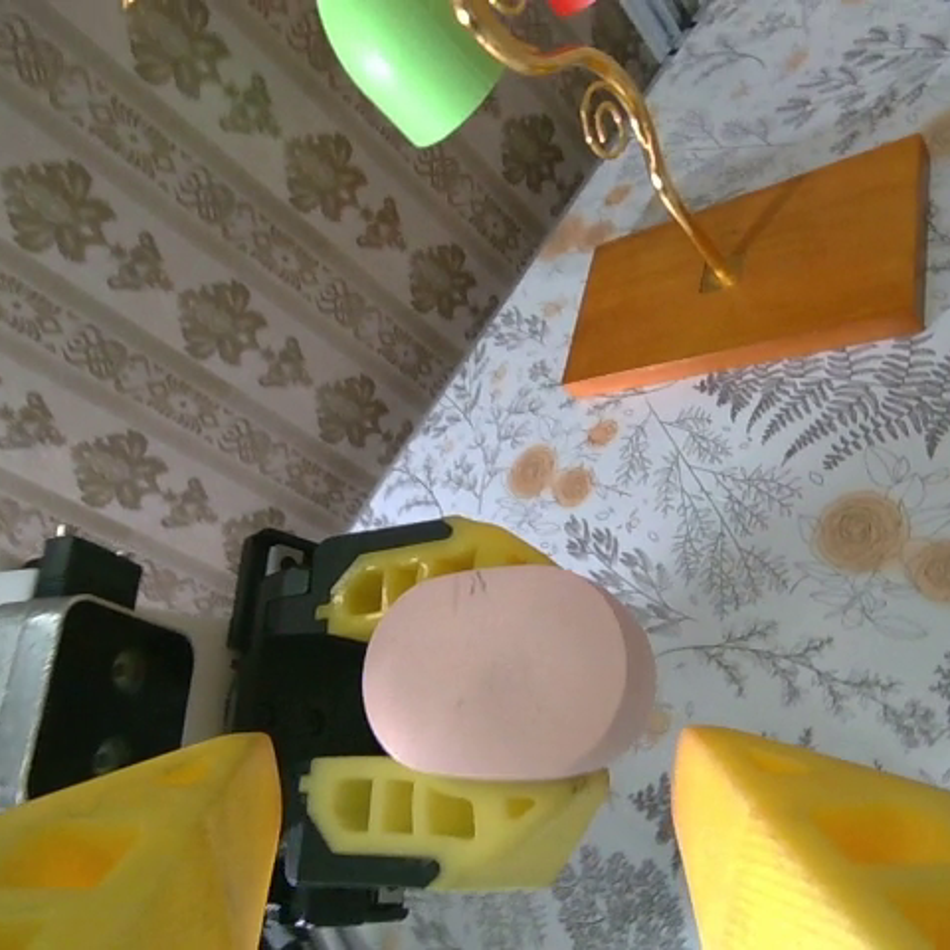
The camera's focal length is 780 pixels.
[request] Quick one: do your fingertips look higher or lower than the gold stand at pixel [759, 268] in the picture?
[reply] lower
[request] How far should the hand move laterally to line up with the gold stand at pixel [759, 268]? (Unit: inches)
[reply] 6.7 right
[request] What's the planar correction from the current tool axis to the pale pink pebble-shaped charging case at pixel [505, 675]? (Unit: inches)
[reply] 0.3 right, 1.0 down
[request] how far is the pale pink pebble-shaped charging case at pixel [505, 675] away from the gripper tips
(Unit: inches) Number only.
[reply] 2.1
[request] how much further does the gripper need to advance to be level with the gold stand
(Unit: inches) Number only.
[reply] 14.9
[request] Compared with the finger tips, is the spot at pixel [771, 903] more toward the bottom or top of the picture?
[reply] bottom
